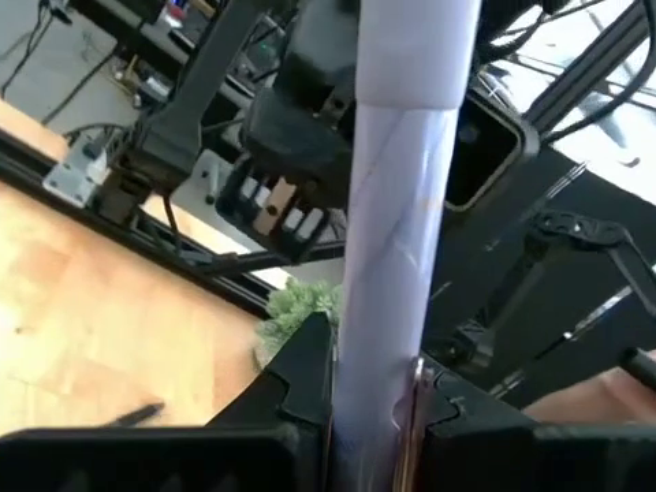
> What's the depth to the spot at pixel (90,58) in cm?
324.4 cm.
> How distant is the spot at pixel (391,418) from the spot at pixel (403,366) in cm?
0.9 cm.
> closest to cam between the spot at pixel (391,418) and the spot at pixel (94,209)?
The spot at pixel (391,418).
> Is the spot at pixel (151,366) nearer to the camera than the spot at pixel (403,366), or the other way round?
The spot at pixel (403,366).
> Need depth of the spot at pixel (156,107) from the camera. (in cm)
48.8 cm.
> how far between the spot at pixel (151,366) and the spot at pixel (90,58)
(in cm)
360.8 cm.
